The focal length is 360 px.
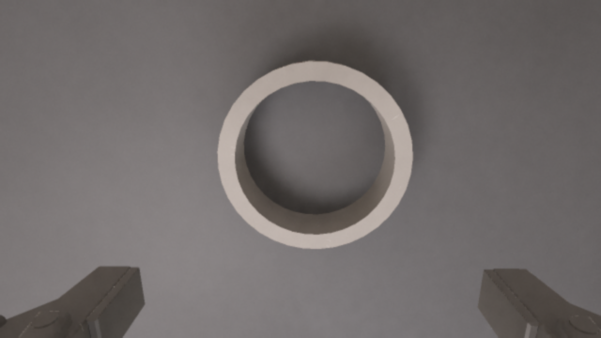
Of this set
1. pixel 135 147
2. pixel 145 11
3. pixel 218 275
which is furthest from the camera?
pixel 218 275

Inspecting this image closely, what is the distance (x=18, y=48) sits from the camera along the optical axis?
181 mm

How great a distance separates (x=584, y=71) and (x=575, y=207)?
0.07m

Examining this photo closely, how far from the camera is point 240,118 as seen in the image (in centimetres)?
16.5

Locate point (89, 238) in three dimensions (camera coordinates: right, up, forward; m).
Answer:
(-0.126, -0.041, 0.214)

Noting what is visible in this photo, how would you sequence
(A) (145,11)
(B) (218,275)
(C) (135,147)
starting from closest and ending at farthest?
(A) (145,11), (C) (135,147), (B) (218,275)

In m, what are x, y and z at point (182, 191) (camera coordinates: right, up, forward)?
(-0.067, -0.012, 0.203)

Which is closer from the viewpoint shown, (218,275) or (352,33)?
(352,33)

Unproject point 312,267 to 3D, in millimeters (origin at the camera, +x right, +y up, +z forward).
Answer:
(7, -59, 215)

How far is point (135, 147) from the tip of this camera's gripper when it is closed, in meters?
0.14

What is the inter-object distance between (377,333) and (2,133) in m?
0.25

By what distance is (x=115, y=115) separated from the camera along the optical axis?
190mm

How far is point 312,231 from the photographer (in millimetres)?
185

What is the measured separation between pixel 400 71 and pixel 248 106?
0.256 ft

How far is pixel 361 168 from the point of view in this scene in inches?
7.69

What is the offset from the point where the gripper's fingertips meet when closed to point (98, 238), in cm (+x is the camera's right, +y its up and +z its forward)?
(-12.3, -0.9, 11.7)

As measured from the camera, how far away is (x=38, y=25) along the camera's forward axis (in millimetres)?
178

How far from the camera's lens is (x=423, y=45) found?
175 mm

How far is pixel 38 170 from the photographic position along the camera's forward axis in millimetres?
201

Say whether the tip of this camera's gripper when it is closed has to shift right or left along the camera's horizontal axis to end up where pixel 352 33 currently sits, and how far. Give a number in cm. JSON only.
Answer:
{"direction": "right", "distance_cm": 2.3}

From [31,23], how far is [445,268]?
258 millimetres

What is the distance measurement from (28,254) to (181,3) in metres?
0.18

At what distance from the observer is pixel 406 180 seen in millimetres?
171

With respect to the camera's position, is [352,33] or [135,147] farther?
[135,147]

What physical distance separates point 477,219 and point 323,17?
0.14 metres

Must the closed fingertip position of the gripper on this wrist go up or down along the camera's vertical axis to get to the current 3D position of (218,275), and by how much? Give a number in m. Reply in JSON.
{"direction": "down", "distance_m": 0.033}

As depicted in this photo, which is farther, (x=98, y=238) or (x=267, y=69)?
(x=98, y=238)
